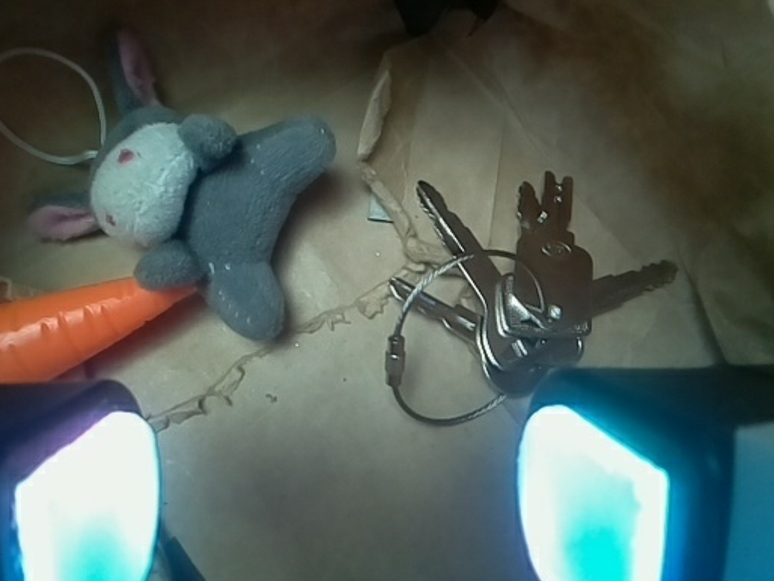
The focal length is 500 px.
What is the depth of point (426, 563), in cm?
12.2
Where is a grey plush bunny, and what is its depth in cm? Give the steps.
Location: (201, 194)
Edges: (148, 288), (227, 125)
Span in the image = √((227 − 148)² + (288 − 125)²) = 181 px
Actual span ≈ 4.5 cm
Distance from the camera = focal length × actual span / span in the image = 500 × 4.5 / 181 = 12.4 cm
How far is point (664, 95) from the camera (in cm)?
12.7
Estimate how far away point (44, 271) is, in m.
0.149
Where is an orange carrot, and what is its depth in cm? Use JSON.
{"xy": [30, 339], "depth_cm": 11.9}
